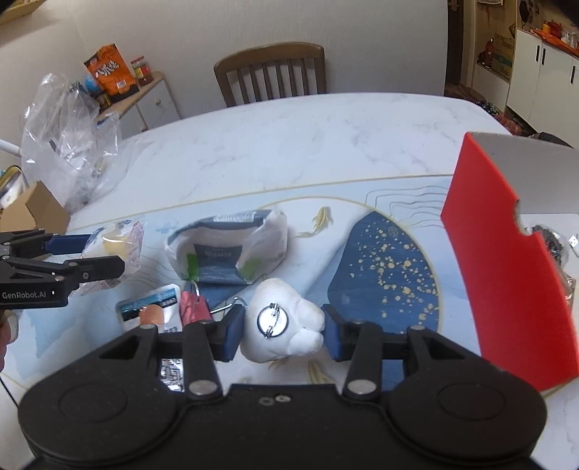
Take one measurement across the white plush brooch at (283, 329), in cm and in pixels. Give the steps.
True size ~ 4.1 cm
Opposite edges: (279, 359), (291, 286)
Size in the image = sqrt((291 - 279)**2 + (359 - 286)**2) = 74 px
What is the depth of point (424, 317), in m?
0.202
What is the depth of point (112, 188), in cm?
42.8
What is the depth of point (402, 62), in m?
0.897
